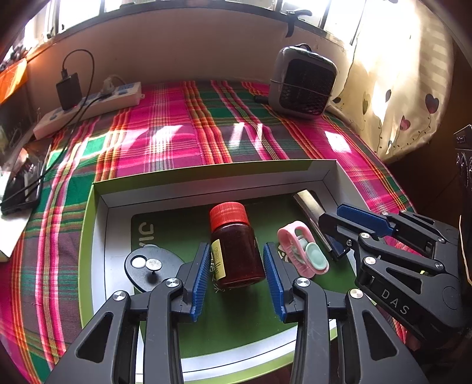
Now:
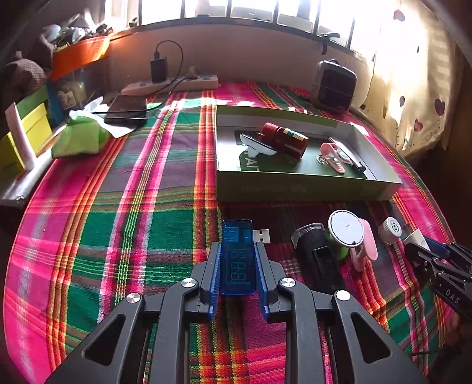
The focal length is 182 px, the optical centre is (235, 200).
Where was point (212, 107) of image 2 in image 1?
[113, 155]
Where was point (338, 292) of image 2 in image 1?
on the gripper
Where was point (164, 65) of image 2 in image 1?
[73, 85]
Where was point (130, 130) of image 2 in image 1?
[26, 220]
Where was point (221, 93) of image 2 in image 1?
[138, 114]
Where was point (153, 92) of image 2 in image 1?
[63, 125]
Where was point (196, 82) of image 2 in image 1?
[108, 102]
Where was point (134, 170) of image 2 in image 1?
[37, 305]
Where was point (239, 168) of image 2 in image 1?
hidden
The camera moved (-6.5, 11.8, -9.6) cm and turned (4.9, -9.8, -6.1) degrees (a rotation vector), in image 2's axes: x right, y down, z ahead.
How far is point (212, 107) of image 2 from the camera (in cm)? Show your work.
In image 1: (113, 155)
Lens distortion: too large to triangulate
Depth by eye ≈ 30.0 cm
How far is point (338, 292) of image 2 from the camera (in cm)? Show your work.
In image 1: it moves with the camera, so can't triangulate
Depth by eye ≈ 6.4 cm
